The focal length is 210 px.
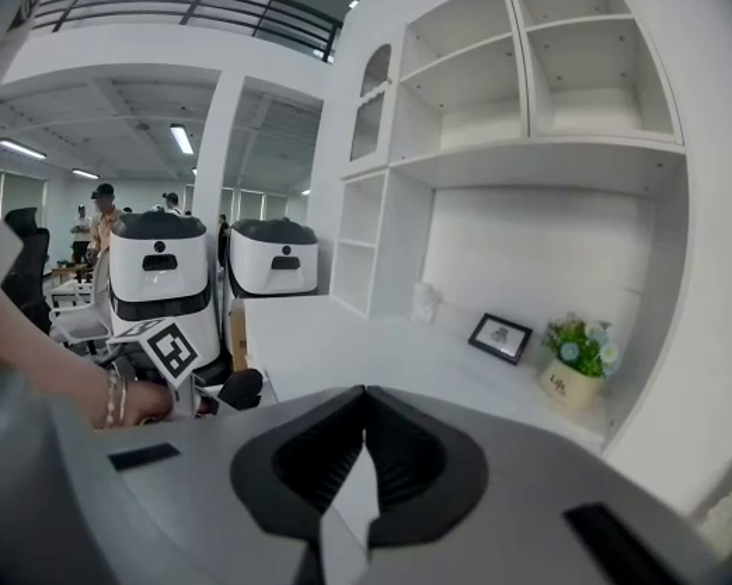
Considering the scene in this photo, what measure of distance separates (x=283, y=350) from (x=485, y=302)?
0.592 m

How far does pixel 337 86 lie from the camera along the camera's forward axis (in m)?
1.364

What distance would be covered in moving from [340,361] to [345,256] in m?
0.537

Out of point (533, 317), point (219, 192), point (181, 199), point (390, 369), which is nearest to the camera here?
point (390, 369)

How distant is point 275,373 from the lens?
1.254 feet

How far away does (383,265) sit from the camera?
68.0 centimetres

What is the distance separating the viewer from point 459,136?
61.3 centimetres

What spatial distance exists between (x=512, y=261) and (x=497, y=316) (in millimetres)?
168

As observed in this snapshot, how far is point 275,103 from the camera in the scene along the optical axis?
1763mm

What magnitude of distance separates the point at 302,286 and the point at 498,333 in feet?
3.545

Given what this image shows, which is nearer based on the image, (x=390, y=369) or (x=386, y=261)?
(x=390, y=369)

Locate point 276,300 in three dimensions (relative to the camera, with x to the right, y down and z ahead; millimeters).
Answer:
(-353, 35, 802)

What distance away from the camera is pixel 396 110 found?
53.1 centimetres

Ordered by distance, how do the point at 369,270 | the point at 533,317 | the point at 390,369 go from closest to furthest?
the point at 390,369 → the point at 533,317 → the point at 369,270

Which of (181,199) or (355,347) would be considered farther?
(181,199)

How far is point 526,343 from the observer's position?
0.473 meters

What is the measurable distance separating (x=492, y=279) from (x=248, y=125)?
3.375m

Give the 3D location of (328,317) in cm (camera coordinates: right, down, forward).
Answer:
(-12.5, 8.5, 70.0)

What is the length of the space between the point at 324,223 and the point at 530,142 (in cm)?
142.6

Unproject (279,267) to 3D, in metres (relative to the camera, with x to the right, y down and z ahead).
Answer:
(-0.489, -0.140, 1.140)

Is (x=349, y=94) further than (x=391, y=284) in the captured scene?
Yes

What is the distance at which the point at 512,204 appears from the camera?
1.686 feet

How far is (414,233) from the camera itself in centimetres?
72.7
